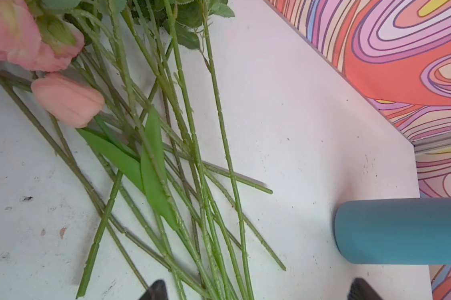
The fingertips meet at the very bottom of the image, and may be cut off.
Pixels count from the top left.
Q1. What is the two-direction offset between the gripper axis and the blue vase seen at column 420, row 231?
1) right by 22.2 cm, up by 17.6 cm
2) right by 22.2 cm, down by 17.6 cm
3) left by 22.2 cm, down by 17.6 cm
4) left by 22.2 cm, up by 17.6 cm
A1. 2

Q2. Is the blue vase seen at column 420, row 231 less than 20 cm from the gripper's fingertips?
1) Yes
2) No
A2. 2

